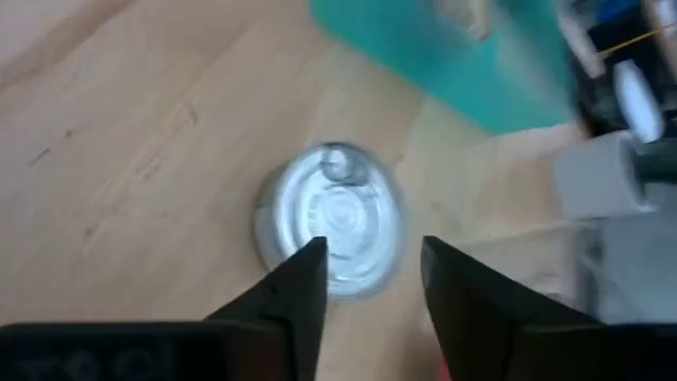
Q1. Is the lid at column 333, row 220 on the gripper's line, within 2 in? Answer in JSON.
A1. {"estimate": true}

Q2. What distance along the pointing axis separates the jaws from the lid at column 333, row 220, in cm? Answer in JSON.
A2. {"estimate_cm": 6.8}

